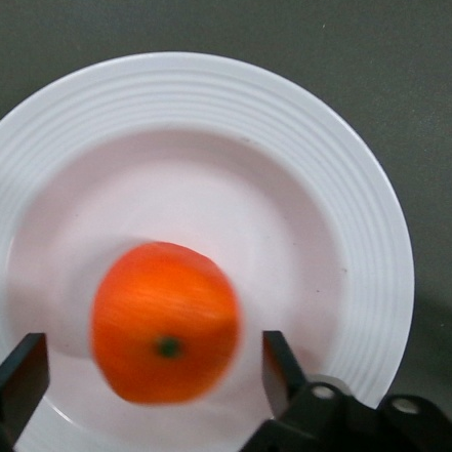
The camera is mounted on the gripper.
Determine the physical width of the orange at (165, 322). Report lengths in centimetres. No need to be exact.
About 6 cm, judging by the image.
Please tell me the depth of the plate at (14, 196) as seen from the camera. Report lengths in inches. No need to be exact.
The depth is 7 in.
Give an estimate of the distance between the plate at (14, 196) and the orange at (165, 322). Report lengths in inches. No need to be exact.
Just about 4 in.
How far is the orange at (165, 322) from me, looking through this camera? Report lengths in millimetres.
Depth: 148 mm.
